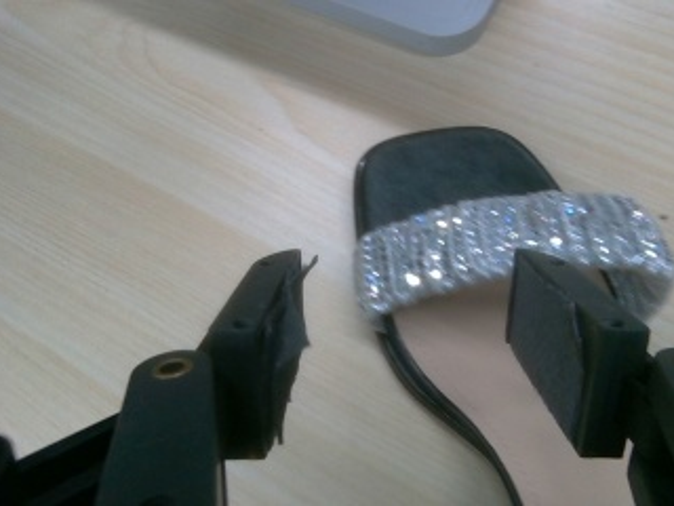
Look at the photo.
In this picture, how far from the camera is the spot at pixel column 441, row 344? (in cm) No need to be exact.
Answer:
17
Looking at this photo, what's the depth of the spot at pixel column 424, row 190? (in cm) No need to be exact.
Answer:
17
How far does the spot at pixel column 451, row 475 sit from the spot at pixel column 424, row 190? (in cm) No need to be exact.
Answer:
10
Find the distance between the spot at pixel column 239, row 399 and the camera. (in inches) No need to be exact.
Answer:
3
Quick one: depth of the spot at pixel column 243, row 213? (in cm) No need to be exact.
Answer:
20
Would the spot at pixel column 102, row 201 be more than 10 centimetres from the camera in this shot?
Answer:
Yes
